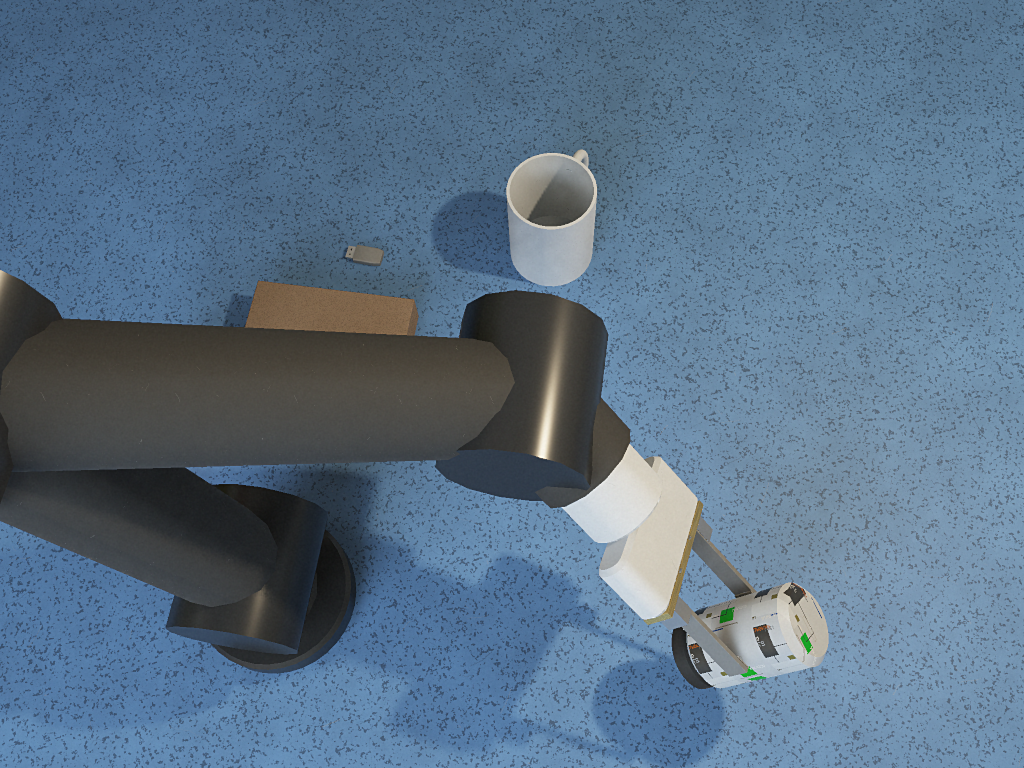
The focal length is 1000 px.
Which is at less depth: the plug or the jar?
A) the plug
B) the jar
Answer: B
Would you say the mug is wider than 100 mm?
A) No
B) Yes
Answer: A
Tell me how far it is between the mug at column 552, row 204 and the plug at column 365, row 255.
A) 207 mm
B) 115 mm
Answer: A
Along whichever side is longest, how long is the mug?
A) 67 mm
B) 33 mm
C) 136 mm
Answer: C
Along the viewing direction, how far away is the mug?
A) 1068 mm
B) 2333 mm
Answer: A
